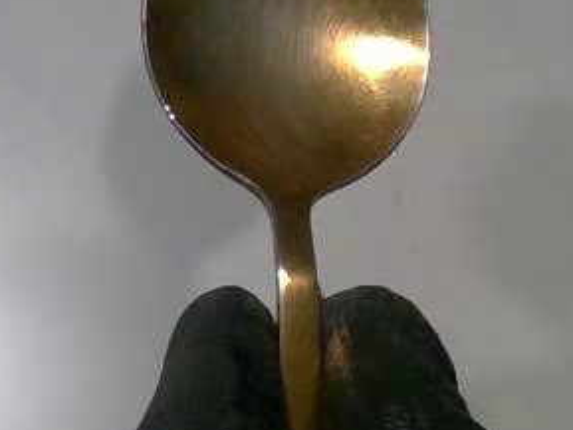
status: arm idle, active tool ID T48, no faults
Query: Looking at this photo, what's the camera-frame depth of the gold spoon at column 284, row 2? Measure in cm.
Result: 12
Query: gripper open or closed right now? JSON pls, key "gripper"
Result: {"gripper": "closed"}
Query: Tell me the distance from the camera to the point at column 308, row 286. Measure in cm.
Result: 11
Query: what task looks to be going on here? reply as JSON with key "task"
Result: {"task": "holding a spoon by its handle"}
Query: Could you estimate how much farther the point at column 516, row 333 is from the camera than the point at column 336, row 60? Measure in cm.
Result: 6
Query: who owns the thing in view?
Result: Can't tell from the photo.
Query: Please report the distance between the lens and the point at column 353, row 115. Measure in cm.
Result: 12
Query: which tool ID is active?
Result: T48
